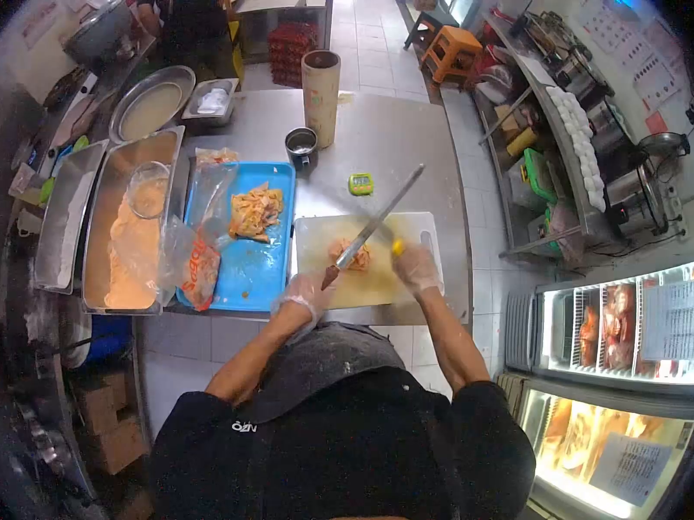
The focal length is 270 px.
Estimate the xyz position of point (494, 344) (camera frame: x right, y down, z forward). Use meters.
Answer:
(0.992, 0.560, 1.523)

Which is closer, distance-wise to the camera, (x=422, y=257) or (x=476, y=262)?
(x=422, y=257)

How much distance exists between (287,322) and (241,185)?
17.52 inches

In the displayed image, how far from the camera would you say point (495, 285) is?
160.1cm

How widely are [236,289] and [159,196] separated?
388 mm

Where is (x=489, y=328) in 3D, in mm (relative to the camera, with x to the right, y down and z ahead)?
(980, 460, 1597)

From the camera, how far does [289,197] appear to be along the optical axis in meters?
0.686

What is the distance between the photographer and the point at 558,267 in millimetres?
1250

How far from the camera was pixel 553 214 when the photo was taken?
132.3cm

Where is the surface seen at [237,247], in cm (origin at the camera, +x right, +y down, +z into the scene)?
(-29.2, -3.3, 66.8)

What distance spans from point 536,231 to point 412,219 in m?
1.233

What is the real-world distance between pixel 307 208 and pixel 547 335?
1.521 m

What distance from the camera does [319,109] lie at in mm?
593

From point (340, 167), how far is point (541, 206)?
143.4cm

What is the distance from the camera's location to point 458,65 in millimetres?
1673

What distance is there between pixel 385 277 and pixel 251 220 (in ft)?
1.204

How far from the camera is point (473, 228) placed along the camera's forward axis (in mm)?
1712

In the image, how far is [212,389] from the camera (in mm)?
381

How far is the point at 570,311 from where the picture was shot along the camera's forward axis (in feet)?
3.659
